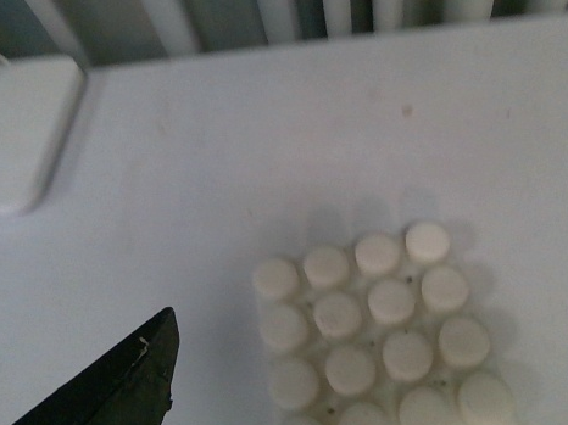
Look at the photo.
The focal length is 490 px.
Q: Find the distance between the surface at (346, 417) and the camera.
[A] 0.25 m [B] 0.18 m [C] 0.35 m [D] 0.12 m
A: A
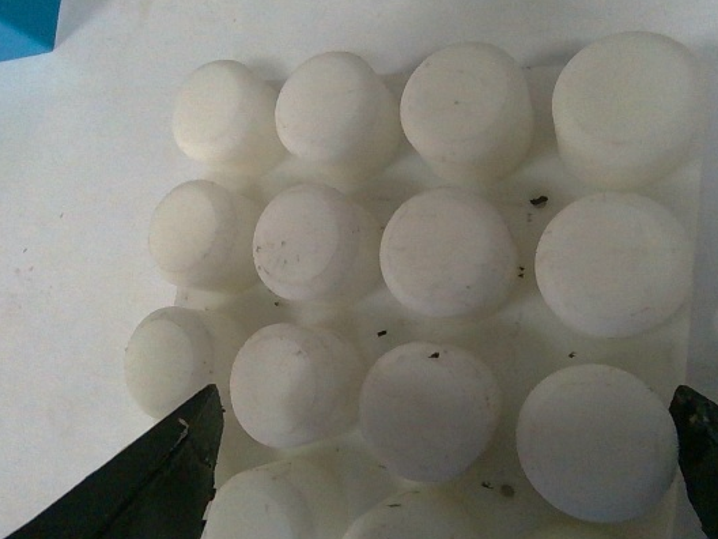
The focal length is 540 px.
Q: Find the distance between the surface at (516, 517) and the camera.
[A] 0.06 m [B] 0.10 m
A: B
